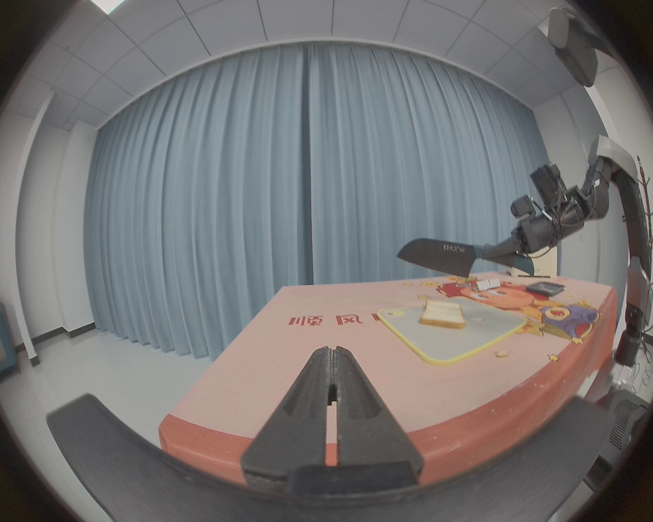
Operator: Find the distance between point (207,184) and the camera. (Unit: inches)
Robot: 42.3 inches.
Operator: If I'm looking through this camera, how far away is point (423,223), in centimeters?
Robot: Roughly 112.5 centimeters from the viewpoint.
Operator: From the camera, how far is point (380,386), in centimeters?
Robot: Estimated at 16.3 centimeters.
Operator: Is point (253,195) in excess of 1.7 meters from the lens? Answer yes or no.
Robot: No.
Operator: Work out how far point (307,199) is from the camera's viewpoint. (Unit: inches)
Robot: The camera is 43.1 inches from point (307,199).
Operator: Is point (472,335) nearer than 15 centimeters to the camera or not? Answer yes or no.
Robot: No.
